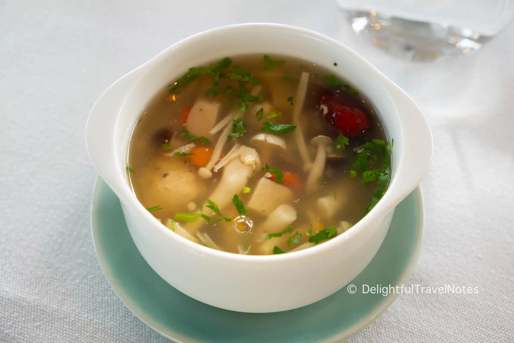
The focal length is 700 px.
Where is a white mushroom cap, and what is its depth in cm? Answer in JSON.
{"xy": [269, 139], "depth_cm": 32.3}
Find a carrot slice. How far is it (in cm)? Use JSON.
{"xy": [287, 179], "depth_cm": 31.2}
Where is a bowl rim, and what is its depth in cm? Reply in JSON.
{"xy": [280, 256], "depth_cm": 24.7}
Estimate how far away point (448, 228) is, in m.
0.34
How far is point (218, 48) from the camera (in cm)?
31.8
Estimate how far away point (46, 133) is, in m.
0.36
